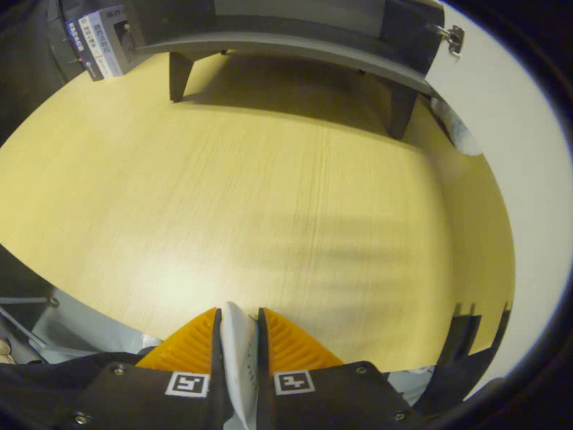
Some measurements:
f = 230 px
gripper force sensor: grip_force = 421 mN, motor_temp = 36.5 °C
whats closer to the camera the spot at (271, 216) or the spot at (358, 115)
the spot at (271, 216)

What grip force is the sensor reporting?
421 mN

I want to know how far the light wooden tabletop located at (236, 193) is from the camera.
218 millimetres

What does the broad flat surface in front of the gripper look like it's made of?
Light wood or wood-effect board

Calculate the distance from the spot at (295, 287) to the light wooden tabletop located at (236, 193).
112 millimetres

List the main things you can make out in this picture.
Wooden tabletop, dark raised stand, books or boxes, white panel, metal clip, gripper with orange fingers, white object between the fingers

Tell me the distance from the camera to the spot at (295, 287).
185 millimetres

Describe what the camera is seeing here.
A wide-angle view looks down over a mostly empty, pale surface, with a dark raised shelf or stand across the far side. A gripper with orange fingers and black-and-white square markers is at the bottom, holding a white object. Some upright books or boxes are at the upper left, and a white panel curves along the right.

